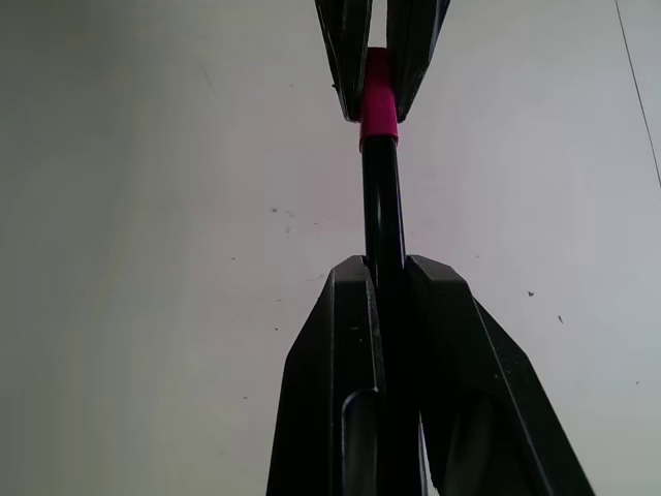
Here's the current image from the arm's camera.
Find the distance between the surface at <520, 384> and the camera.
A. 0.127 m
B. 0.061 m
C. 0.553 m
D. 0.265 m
B.
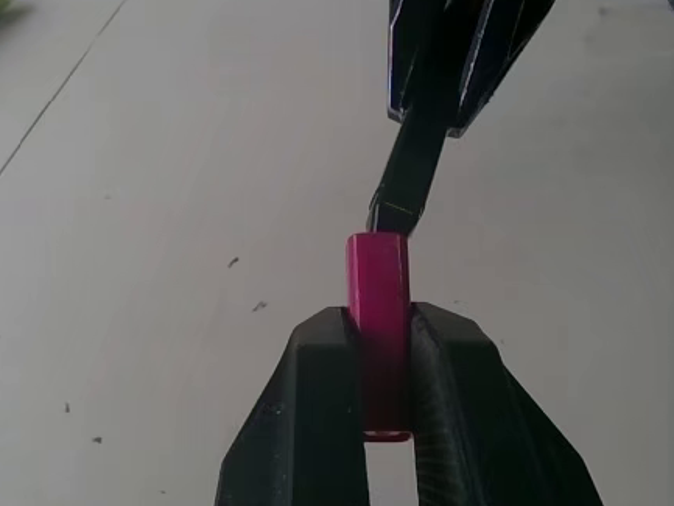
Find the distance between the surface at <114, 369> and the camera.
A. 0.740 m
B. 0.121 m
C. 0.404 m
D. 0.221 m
D.
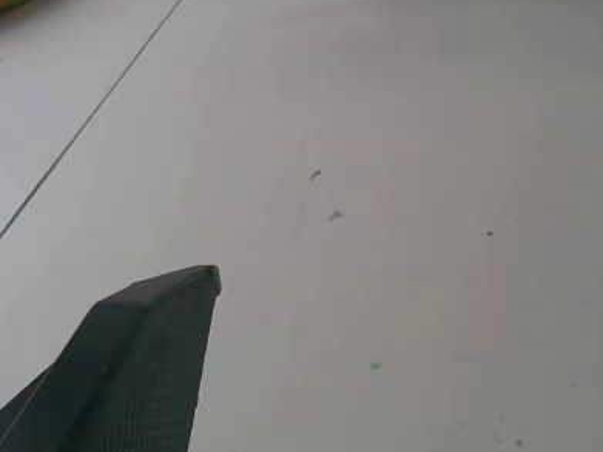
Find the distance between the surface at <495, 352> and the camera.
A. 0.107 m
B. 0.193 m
B.
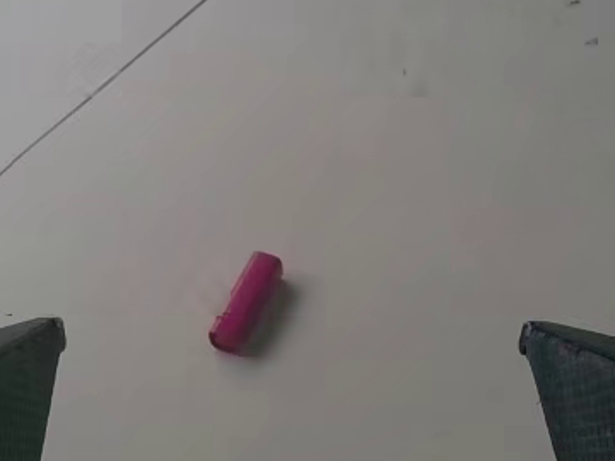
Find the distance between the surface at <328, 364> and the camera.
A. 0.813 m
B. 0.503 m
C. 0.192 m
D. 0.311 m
C.
